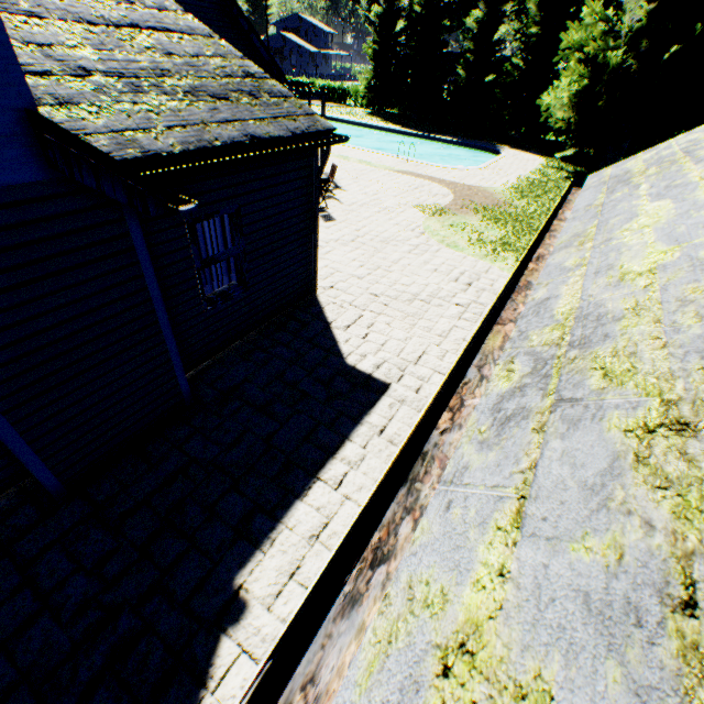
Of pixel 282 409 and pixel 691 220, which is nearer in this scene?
pixel 691 220

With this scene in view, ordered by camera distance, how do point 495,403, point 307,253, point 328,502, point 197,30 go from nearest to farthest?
point 495,403 < point 328,502 < point 197,30 < point 307,253

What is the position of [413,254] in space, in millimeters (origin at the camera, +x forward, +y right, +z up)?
(10898, 1890, 3014)

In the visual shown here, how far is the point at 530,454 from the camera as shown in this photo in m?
1.11

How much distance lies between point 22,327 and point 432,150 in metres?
32.4

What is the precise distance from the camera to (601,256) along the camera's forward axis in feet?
7.43

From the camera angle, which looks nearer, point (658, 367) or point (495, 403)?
point (658, 367)

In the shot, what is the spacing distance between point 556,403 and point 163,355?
494 cm

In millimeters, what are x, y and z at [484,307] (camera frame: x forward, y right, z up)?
(8844, 3330, 1119)

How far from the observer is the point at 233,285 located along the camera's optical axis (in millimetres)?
6801

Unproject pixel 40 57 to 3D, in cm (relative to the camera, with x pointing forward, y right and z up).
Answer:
(365, -323, 305)

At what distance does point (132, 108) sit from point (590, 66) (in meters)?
28.0

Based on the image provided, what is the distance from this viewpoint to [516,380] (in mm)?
1510

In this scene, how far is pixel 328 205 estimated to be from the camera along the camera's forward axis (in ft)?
45.2

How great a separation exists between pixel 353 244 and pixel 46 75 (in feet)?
26.7

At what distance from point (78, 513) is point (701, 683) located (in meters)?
5.59

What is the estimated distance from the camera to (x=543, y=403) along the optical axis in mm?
1296

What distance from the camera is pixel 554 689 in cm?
62

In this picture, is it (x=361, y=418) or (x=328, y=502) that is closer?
(x=328, y=502)

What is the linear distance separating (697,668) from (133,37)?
6803 mm

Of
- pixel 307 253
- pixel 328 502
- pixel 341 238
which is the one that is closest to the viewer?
pixel 328 502

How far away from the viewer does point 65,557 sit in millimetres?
3936

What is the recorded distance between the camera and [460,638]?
0.76 m
